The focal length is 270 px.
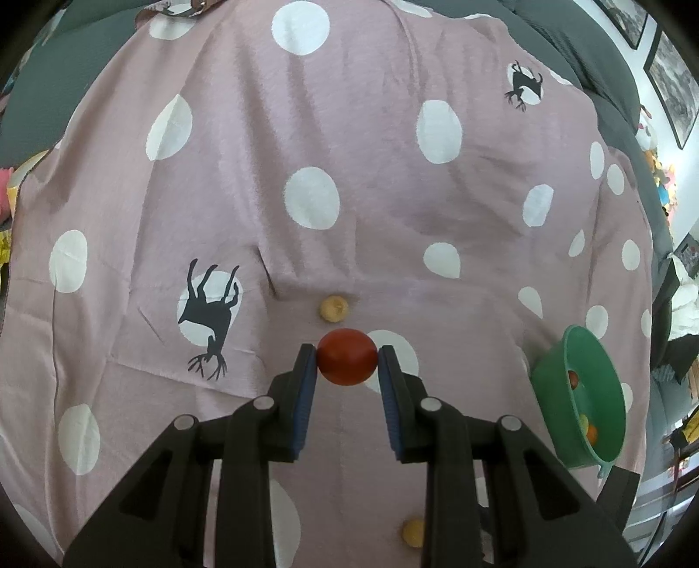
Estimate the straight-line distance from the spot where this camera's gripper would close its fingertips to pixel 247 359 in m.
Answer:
0.093

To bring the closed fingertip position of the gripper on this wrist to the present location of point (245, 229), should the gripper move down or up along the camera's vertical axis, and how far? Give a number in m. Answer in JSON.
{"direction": "up", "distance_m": 0.087}

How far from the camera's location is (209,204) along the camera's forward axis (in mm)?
222

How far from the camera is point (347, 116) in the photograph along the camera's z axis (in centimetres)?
23.9

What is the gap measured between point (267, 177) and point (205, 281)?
4.47 inches

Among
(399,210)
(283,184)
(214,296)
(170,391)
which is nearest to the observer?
(170,391)

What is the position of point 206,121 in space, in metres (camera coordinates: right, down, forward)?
(-0.138, -0.158, 0.196)

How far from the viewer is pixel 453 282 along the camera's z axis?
31.3cm

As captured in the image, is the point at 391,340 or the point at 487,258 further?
the point at 487,258

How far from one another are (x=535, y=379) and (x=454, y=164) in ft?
0.909

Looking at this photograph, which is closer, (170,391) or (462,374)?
(170,391)

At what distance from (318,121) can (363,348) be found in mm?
236

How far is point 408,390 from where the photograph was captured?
0.083 meters

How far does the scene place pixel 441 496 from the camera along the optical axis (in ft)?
0.135

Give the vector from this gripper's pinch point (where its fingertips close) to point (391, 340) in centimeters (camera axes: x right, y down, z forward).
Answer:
(4.3, 2.1, 14.1)

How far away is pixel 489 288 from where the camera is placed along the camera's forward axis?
1.237ft

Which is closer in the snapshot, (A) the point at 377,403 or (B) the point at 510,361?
(A) the point at 377,403

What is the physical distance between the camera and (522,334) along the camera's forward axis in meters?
0.310

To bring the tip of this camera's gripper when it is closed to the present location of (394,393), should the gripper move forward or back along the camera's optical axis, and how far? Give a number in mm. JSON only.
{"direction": "back", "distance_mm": 49}

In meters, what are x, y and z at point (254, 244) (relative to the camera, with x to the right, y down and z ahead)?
(-0.086, -0.037, 0.231)

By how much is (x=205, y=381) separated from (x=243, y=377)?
40 mm

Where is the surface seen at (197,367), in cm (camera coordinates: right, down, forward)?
(-12.5, 6.7, 18.7)

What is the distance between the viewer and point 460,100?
22.7 centimetres

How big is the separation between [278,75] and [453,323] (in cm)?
33.7

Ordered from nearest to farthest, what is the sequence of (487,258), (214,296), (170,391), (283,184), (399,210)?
(170,391) < (214,296) < (283,184) < (399,210) < (487,258)

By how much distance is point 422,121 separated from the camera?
0.240 metres

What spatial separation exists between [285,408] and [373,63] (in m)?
0.298
